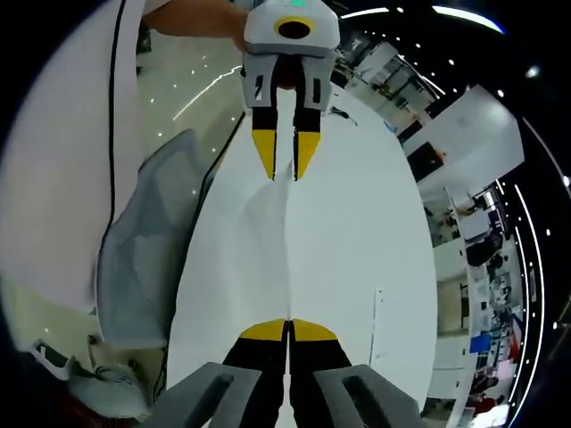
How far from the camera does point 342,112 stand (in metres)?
0.952

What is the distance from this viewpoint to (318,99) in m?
0.138

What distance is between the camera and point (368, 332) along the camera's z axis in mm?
495

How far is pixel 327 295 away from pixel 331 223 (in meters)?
0.224

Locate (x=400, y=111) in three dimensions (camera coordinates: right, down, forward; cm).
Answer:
(383.3, -403.0, 453.8)

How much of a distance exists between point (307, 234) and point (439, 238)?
2.914 m

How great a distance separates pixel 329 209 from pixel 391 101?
6848mm

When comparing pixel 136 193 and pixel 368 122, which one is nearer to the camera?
pixel 136 193

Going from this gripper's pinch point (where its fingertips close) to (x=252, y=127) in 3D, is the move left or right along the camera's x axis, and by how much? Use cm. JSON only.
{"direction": "left", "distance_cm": 4.1}

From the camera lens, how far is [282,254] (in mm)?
468

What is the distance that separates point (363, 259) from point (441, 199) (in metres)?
2.765

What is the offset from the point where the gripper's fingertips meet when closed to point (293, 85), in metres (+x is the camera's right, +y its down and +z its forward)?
(-0.004, -0.207, 0.026)

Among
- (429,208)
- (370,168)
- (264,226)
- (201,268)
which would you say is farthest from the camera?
(429,208)

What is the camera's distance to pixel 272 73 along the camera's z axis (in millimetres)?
126

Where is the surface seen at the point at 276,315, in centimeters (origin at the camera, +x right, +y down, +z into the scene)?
(-2.4, 19.7, 40.5)

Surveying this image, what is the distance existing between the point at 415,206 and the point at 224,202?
1.079 m

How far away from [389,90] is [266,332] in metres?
7.277

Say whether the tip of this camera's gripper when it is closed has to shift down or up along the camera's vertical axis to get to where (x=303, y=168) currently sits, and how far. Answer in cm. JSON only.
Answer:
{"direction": "up", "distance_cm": 11.2}

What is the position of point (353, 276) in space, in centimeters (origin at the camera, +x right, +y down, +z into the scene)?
(20.7, 14.4, 54.3)

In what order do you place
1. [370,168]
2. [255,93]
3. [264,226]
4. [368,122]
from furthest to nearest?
[368,122]
[370,168]
[264,226]
[255,93]

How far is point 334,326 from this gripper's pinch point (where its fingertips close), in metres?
0.406

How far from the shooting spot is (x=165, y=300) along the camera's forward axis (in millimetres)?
301

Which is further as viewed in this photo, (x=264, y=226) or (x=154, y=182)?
(x=264, y=226)

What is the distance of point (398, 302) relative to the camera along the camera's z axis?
1.969ft

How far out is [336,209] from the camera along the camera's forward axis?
612mm

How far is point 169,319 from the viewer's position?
304mm
